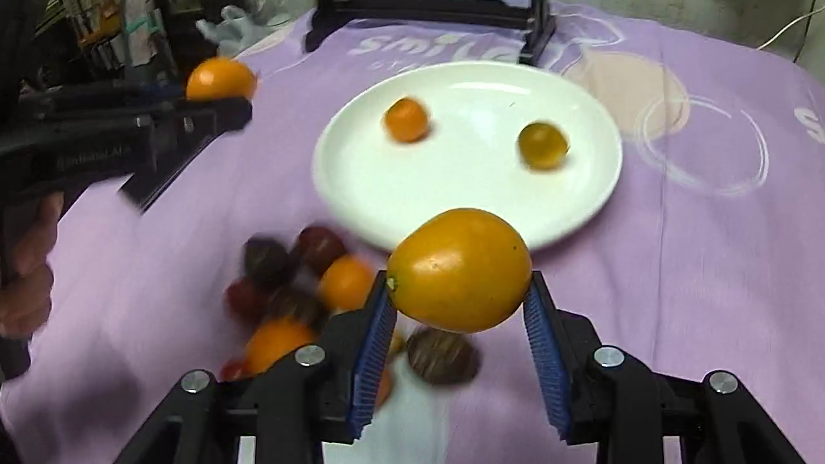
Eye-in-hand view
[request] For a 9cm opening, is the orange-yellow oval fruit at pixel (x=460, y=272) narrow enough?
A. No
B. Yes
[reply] B. Yes
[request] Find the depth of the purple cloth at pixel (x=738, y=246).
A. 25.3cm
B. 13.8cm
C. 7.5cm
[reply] A. 25.3cm
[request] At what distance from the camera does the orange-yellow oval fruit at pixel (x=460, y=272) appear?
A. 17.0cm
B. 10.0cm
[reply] B. 10.0cm
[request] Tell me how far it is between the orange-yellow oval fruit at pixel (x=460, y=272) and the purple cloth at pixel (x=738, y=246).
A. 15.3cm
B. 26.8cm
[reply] B. 26.8cm
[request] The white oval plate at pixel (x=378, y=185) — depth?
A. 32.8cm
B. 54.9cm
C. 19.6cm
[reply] A. 32.8cm
